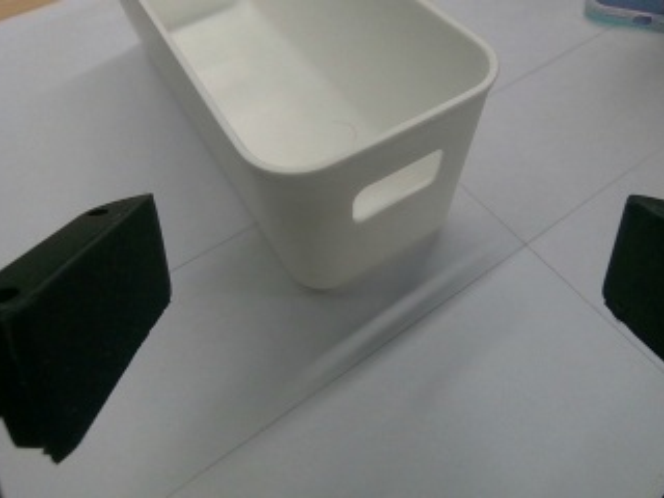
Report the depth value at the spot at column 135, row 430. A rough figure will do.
I'd estimate 19cm.

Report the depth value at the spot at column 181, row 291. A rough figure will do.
I'd estimate 23cm.

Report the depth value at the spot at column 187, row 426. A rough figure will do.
I'd estimate 19cm.

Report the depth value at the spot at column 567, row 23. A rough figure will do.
I'd estimate 31cm.

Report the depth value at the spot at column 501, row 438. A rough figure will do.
I'd estimate 18cm.

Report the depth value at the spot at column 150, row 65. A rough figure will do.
I'd estimate 33cm.

